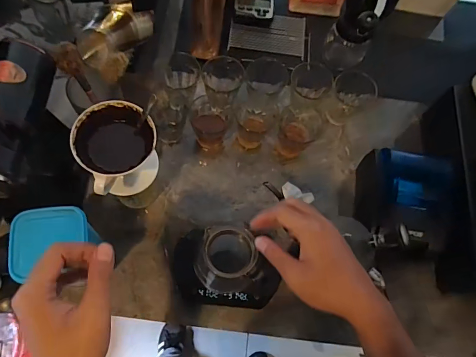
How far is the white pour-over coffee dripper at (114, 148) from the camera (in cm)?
52.0
